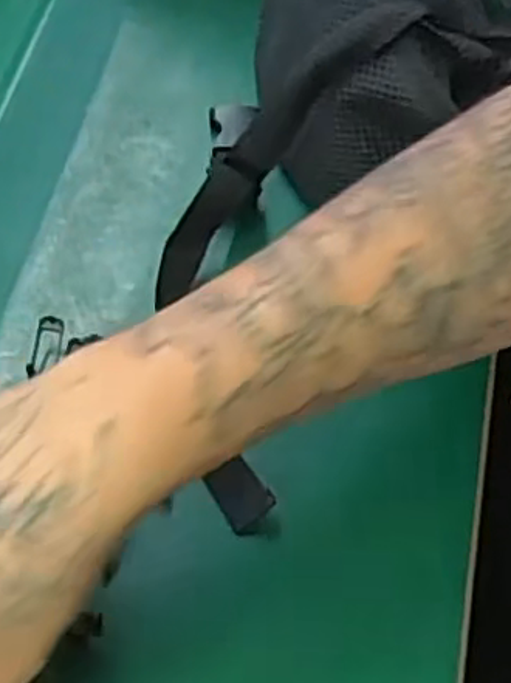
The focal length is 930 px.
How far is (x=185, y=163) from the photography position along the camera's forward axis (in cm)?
52.4

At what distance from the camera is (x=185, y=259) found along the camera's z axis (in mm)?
489

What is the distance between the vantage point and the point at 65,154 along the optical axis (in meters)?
0.525

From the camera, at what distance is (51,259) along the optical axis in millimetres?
490

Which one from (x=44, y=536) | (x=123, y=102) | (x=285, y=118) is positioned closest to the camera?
(x=44, y=536)

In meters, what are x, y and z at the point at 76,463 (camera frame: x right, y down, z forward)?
(-0.057, 0.039, 0.290)

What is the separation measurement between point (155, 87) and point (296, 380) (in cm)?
30.4

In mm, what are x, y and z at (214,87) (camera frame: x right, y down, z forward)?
(-25, -152, 557)

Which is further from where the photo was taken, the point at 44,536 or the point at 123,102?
the point at 123,102

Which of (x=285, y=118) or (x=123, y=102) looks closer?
(x=285, y=118)

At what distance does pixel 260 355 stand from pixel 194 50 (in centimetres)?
32.9

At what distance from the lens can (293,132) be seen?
478mm

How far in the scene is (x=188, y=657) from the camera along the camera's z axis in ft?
1.328

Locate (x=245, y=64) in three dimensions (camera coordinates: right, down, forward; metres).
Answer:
(-0.007, -0.169, 0.569)

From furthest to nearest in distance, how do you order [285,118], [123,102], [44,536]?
[123,102] → [285,118] → [44,536]

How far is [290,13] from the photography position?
19.17 inches

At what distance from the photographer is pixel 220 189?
1.569 feet

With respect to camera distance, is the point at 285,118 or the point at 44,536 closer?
the point at 44,536

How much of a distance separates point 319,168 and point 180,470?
23.8cm

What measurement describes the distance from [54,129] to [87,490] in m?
0.299

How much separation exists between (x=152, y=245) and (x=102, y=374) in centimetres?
20.4

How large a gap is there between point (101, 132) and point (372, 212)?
247 millimetres

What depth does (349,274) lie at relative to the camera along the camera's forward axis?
319 millimetres
